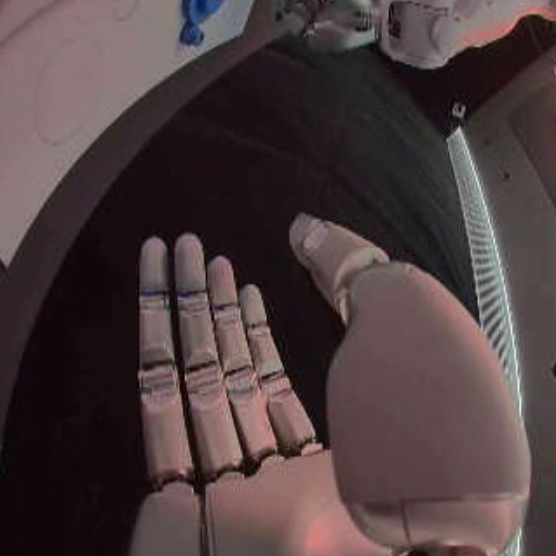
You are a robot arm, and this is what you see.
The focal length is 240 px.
> How long would a straight line from the spot at pixel 515,229 to the spot at pixel 140,147 be (cm)?
198.4
> How much more depth does the spot at pixel 515,229 have than the spot at pixel 135,152 (cm)?
83.6
> what depth is the spot at pixel 131,161 at
Use cm.
25.1
